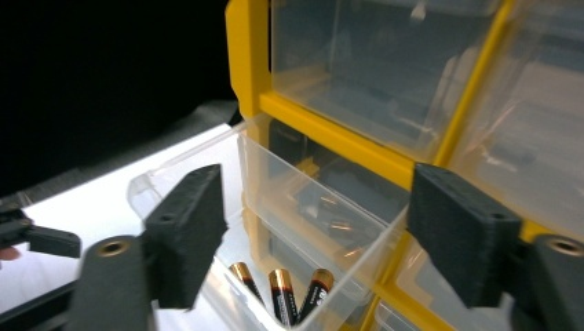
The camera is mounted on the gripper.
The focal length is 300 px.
(1) Tell which is farther away: point x=555, y=19 or the open drawer at x=233, y=239.
Solution: The open drawer at x=233, y=239
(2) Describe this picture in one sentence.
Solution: A dark gripper is held near a yellow-framed cabinet with clear drawers, one of which is pulled open and has three batteries inside.
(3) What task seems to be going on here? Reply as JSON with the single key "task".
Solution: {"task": "handling batteries in an open clear drawer"}
(4) Which is nearer to the camera, would you say: point x=543, y=58 or point x=261, y=276?
Solution: Point x=543, y=58
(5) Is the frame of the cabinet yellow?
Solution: Yes, the cabinet's frame is yellow.
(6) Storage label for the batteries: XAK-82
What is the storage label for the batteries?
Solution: XAK-82
